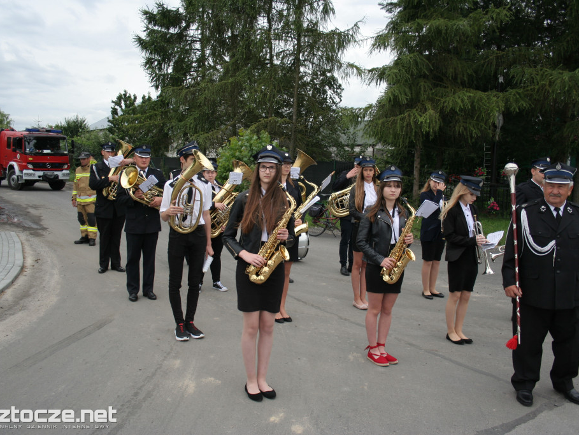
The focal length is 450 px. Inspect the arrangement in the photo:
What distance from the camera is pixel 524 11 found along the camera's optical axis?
16.3 meters

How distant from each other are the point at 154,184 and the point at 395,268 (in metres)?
3.51

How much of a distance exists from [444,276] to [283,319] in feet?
12.8

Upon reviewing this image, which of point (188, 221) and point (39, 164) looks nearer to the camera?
point (188, 221)

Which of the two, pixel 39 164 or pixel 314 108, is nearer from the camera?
pixel 314 108

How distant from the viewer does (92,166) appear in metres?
7.94

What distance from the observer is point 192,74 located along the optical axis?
81.5 ft

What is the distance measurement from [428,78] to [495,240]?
38.3 feet

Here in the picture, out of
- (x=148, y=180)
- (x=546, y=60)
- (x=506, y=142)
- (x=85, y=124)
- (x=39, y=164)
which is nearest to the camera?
(x=148, y=180)

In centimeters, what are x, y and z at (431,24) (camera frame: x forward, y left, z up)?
(1399, -441, 597)

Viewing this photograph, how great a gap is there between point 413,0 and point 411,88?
2.93 metres

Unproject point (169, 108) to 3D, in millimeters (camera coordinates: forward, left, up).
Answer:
(24730, 6540, 5965)

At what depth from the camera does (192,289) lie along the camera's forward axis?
16.8 feet

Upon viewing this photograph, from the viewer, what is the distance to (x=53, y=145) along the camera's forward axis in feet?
76.9

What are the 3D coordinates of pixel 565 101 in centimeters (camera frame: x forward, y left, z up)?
(1386, -849, 358)

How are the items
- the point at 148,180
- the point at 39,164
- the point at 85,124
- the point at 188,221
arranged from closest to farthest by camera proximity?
the point at 188,221, the point at 148,180, the point at 39,164, the point at 85,124

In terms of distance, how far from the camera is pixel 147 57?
26.1 meters

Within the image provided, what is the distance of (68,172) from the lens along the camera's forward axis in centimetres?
2381

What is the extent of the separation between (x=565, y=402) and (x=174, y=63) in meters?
25.6

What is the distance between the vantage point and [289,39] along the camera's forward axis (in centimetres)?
1820

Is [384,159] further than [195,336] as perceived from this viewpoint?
Yes

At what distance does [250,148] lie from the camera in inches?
608

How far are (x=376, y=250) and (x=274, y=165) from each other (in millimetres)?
1480
